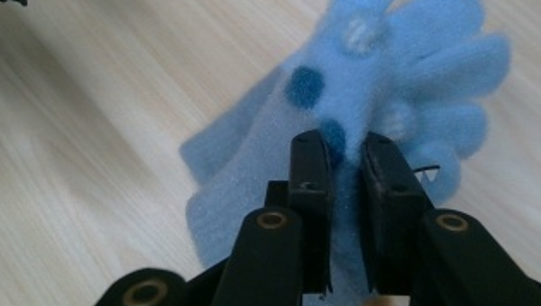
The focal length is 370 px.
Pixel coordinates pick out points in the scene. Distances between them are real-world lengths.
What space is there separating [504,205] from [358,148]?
5.03 inches

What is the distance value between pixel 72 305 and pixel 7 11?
0.581 feet

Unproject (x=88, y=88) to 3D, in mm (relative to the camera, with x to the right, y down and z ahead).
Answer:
(-102, -37, 217)

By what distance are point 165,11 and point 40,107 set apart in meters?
0.089

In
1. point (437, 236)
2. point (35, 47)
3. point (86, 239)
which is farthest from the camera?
point (35, 47)

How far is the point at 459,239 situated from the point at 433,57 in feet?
0.161

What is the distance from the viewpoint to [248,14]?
0.685ft

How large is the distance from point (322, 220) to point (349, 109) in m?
0.028

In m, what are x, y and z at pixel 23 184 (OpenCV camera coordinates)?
(-0.133, 0.017, 0.214)

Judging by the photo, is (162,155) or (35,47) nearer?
(162,155)

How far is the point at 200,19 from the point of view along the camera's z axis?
0.699 feet

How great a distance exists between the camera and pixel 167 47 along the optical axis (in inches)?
8.41

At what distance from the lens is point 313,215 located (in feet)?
0.231

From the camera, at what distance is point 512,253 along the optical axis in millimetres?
168

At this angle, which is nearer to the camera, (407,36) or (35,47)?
(407,36)

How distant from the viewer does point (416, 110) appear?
0.093 m

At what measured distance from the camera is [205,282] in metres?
0.064

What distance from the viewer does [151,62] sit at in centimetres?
21.4

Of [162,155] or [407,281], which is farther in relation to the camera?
[162,155]

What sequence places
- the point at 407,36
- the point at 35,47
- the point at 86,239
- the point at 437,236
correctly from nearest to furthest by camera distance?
1. the point at 437,236
2. the point at 407,36
3. the point at 86,239
4. the point at 35,47

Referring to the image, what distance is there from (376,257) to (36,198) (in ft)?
0.659

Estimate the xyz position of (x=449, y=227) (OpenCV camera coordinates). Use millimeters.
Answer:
(31, 13, 63)

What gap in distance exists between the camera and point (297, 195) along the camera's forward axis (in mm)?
70
